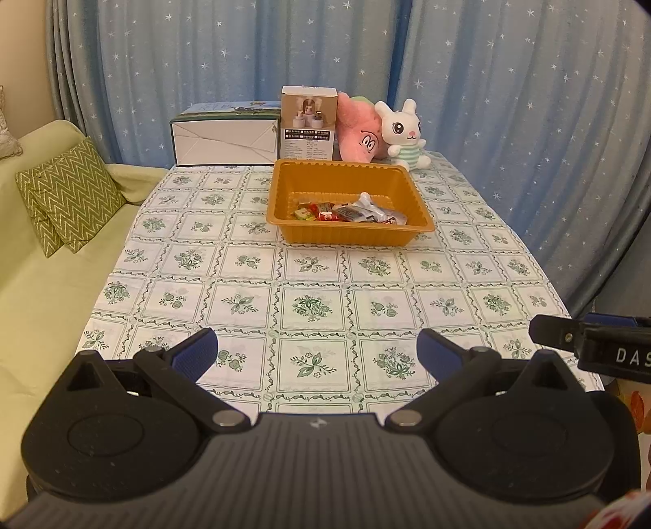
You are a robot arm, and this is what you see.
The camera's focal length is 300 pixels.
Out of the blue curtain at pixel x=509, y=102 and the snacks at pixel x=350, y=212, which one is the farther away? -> the blue curtain
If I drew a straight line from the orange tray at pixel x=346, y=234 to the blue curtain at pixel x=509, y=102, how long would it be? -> around 0.804 m
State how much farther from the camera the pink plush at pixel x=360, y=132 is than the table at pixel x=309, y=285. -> around 0.263 m
